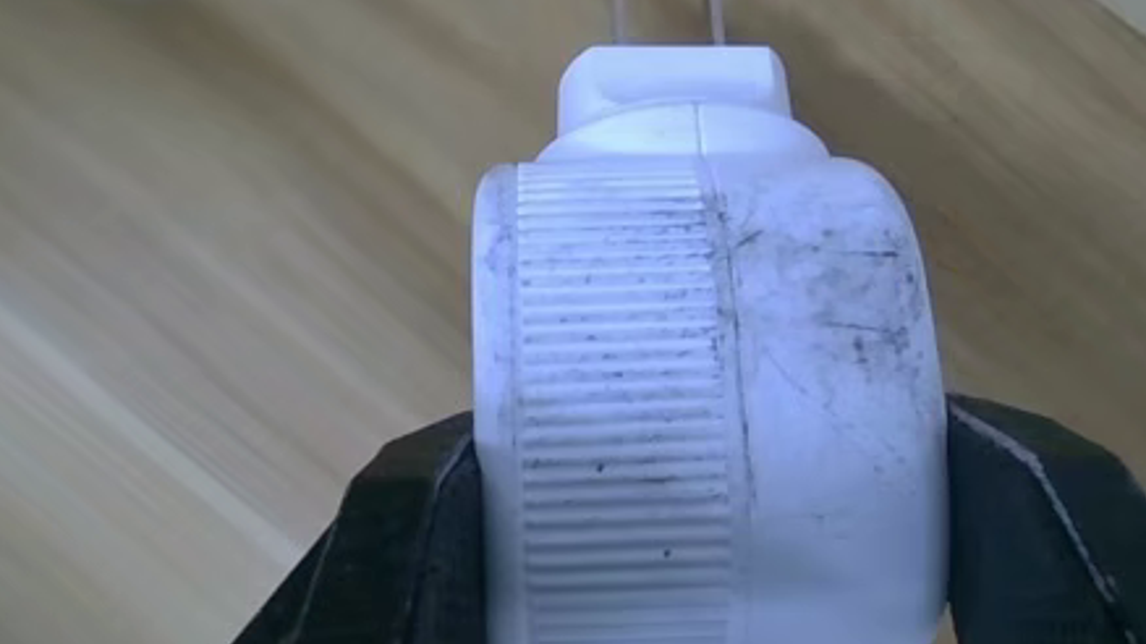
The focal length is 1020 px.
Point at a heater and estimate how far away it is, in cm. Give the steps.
Position in the image: (707, 428)
Endpoints: (474, 371), (940, 371)
Size in the image = 940 − 474 = 466 px
True size ≈ 4.0 cm
Distance from the camera = focal length × true size ÷ size in the image = 1020 × 4.0 ÷ 466 = 8.8 cm
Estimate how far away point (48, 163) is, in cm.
17.2
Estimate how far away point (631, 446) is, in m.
0.09
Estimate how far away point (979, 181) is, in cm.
15.5
